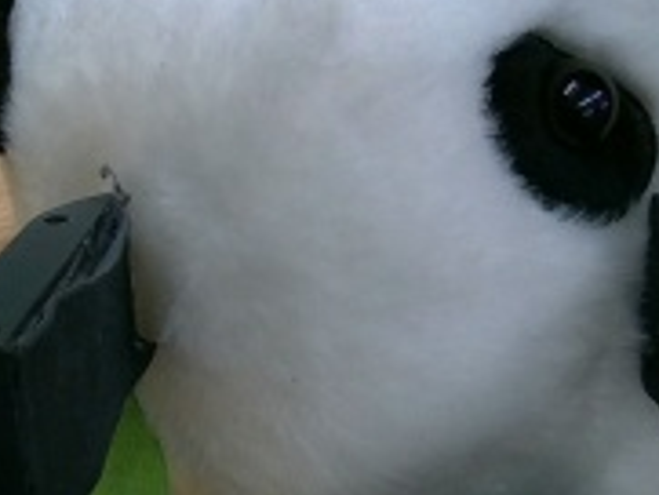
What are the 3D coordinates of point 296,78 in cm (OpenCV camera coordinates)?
(-0.4, -2.1, 9.7)

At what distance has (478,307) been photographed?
0.329ft

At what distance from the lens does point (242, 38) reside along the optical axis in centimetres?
10.0

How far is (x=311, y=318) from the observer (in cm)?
10.3

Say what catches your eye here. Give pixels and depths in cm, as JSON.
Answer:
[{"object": "panda plush", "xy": [391, 205], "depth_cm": 9.7}]

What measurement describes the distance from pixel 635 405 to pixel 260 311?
0.048m

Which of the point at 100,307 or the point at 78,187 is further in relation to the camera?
the point at 78,187

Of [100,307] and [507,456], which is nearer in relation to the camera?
[100,307]

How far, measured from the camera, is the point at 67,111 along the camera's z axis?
0.365 ft

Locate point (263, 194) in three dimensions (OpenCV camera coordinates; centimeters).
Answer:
(-0.8, -0.7, 10.1)

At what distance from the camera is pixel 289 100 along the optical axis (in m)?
0.098

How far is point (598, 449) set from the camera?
0.318 ft

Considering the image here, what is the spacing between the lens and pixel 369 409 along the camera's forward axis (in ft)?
0.341

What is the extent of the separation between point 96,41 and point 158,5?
0.038 ft

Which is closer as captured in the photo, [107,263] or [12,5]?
[107,263]

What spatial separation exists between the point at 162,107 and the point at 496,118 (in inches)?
1.73

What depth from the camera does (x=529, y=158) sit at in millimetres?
100
